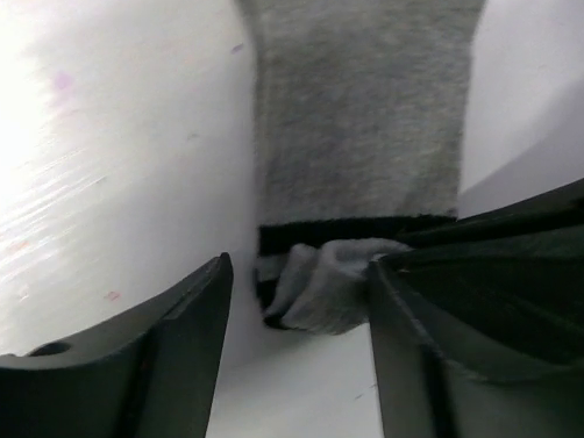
Depth of the spot at pixel x=375, y=142 from the viewer?
16.5 centimetres
Is it the spot at pixel x=326, y=267 or the spot at pixel x=21, y=389 that's farther from the camera?
The spot at pixel x=326, y=267
quick check: the spot at pixel x=572, y=55 or the spot at pixel x=158, y=317 closer to cam?
The spot at pixel x=158, y=317
Find the distance between the spot at pixel x=242, y=273 and the camera.
15.9 centimetres
Determine whether the spot at pixel x=467, y=383 is located at a distance greater than 3 centimetres from the camera. (Y/N)
Y
